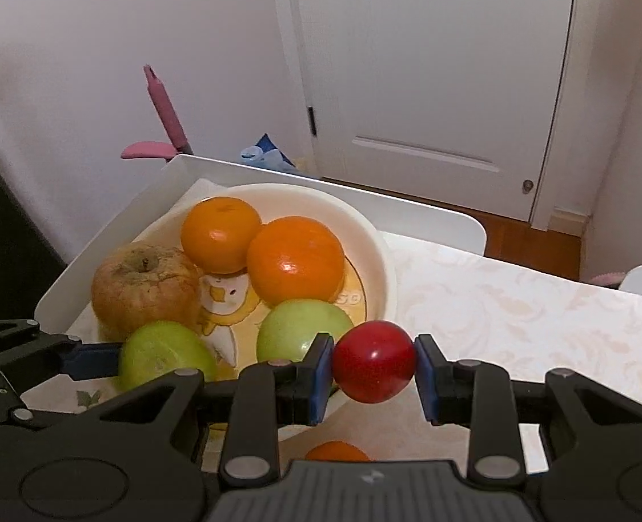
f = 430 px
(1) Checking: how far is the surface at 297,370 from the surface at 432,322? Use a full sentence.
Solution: The vector from the surface at 297,370 to the surface at 432,322 has a length of 0.173 m.
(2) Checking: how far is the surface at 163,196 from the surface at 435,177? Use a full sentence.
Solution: The vector from the surface at 163,196 to the surface at 435,177 has a length of 1.132 m.
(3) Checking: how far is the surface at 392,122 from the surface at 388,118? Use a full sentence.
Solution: The vector from the surface at 392,122 to the surface at 388,118 has a length of 0.019 m.
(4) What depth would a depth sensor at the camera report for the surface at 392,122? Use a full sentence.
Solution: The distance from the camera to the surface at 392,122 comes out to 1.257 m.
